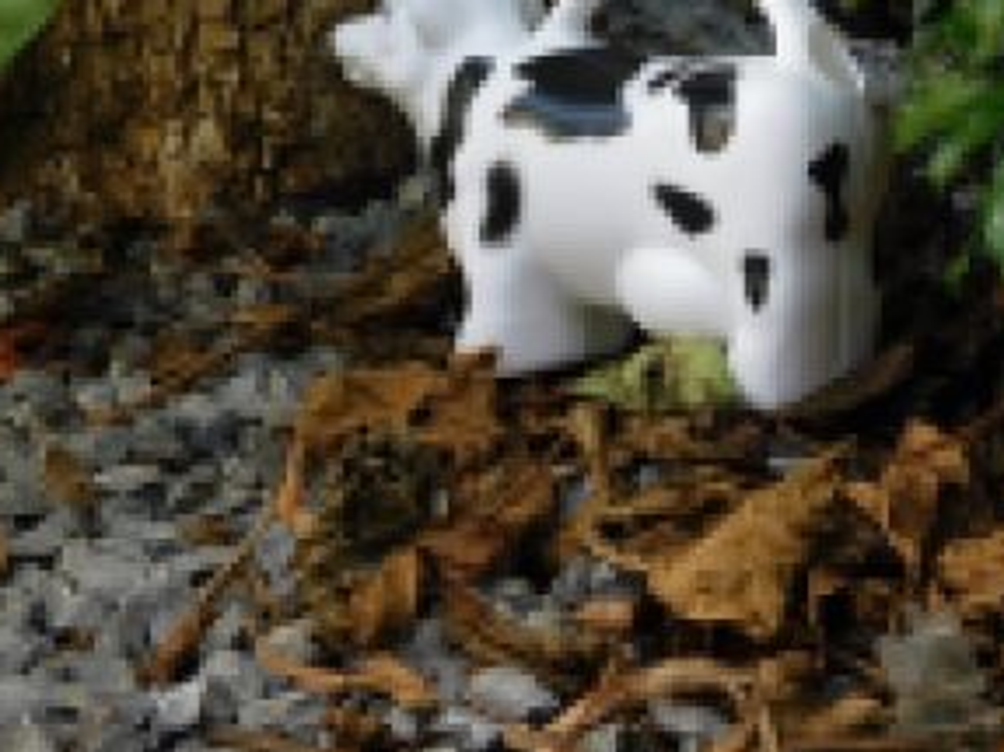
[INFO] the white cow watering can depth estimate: 121 centimeters
